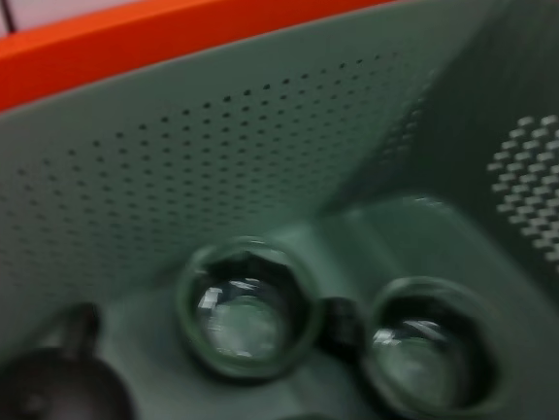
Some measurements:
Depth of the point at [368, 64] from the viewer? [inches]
It's 11.4 inches away.
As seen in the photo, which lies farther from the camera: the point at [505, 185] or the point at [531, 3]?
The point at [505, 185] is the farther one.
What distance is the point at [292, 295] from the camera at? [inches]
Close to 13.7 inches.
